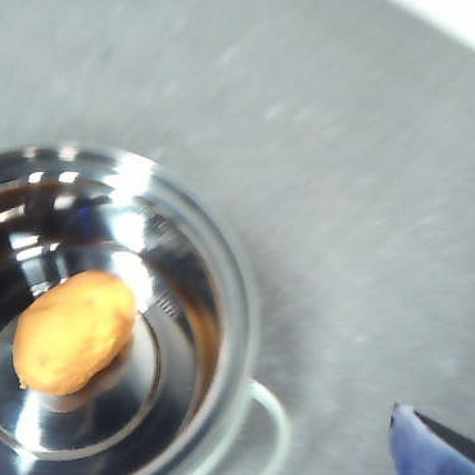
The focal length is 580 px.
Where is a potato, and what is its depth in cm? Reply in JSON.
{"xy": [75, 331], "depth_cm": 36.4}
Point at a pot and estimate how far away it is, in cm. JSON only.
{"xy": [233, 310], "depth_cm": 34.8}
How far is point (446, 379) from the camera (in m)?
0.477
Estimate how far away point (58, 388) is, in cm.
37.5
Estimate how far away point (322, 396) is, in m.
0.466
